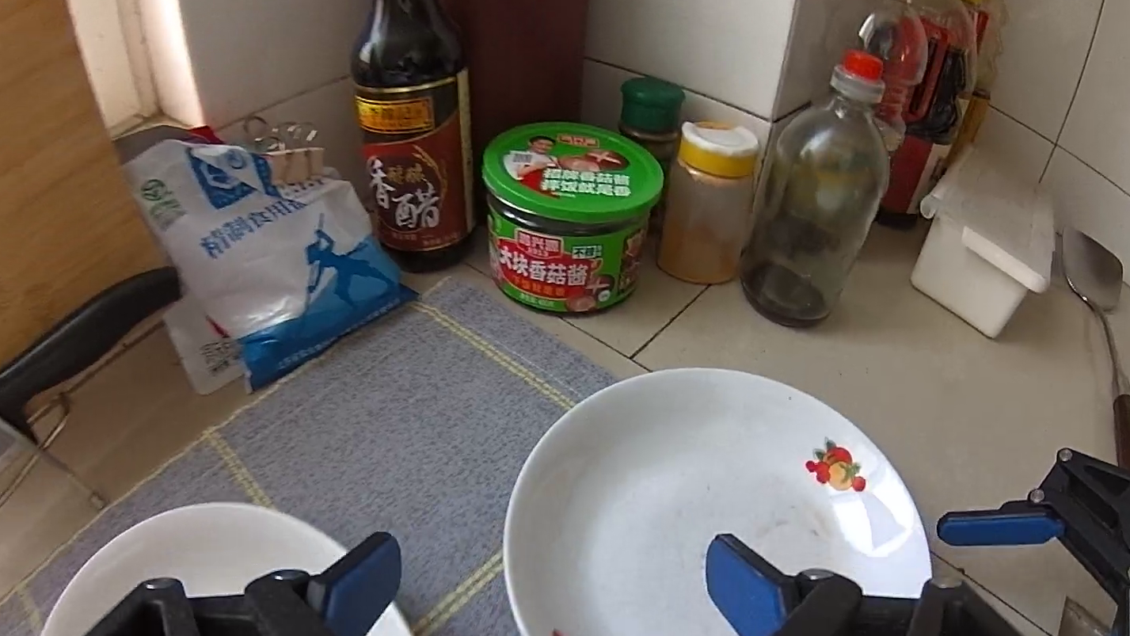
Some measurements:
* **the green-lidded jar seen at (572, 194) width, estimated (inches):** 3.5
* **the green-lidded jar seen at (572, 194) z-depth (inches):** 11.7
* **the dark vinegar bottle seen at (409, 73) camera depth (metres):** 0.273
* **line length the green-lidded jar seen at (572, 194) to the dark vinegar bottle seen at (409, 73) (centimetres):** 11.2
